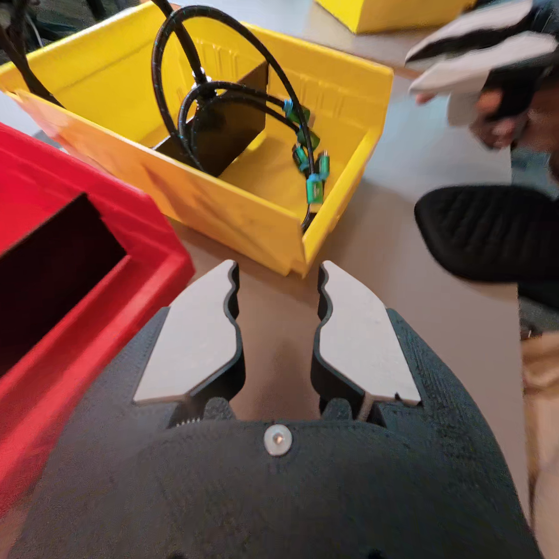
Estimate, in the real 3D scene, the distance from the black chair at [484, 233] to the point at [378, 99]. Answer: 18.1 cm
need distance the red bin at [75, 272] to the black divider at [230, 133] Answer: 20.5 cm
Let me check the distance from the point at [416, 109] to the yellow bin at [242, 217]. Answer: 39.9 cm
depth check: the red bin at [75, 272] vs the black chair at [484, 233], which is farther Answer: the black chair
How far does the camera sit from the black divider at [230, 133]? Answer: 26.2 cm
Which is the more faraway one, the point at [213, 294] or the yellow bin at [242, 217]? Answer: the yellow bin at [242, 217]
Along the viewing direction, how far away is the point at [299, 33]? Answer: 45.2 cm
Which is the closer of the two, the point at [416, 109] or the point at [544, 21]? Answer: the point at [544, 21]
